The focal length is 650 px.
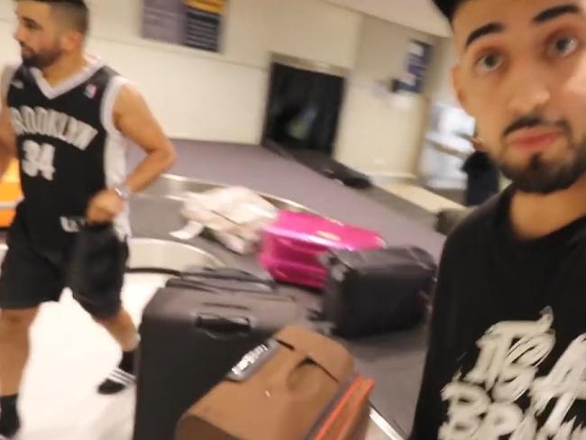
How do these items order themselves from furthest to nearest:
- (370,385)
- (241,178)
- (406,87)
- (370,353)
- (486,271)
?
(406,87) > (241,178) > (370,353) > (370,385) > (486,271)

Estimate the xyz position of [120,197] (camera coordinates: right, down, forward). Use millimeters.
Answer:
(-499, -64, 1892)

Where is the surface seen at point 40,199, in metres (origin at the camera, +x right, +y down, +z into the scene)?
(-0.73, -0.06, 1.90)

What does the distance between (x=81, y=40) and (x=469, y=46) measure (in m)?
1.37

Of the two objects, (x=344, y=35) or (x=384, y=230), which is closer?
(x=384, y=230)

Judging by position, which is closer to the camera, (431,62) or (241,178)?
(241,178)

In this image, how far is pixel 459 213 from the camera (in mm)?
4395

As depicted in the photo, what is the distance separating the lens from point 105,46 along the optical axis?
5008 millimetres

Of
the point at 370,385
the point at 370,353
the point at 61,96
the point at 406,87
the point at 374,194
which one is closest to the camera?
the point at 370,385

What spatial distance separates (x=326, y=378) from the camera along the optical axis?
1.32m

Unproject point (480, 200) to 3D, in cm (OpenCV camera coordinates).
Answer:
(112, -12, 393)

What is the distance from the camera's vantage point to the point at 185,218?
3.71 m

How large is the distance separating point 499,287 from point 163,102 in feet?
16.1

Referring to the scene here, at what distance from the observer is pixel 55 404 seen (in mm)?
2141

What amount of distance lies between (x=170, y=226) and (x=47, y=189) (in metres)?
1.69

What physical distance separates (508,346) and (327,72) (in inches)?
237

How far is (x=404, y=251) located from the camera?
267 centimetres

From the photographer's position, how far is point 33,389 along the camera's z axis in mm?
2201

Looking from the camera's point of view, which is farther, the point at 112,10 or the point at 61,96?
the point at 112,10

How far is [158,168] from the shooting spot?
1.98 m

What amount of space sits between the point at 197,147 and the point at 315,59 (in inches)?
67.8

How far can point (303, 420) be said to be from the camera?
1158mm

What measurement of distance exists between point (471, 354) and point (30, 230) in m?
1.45
